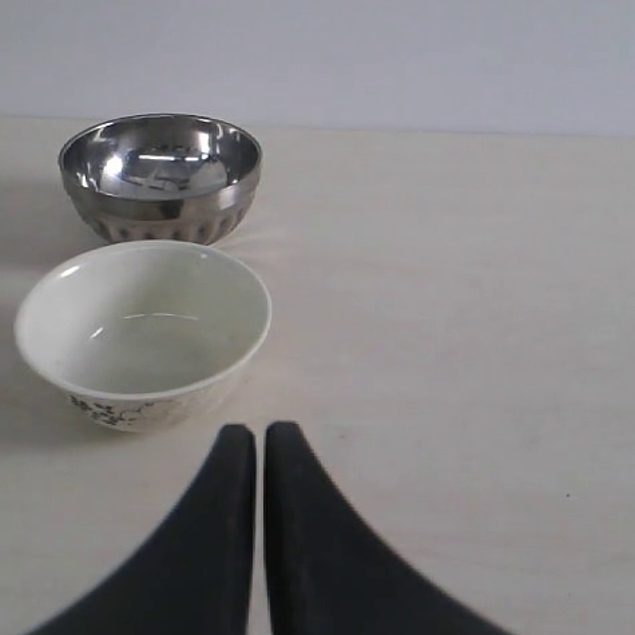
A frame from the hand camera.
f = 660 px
Sorting detections by x ascending, would the dimpled steel bowl at column 161, row 173 come after or before an object sitting exactly at the image centre? Answer: before
If you covered the right half of this photo with your hand, would most of the white bowl at column 143, row 332 still be visible? Answer: yes
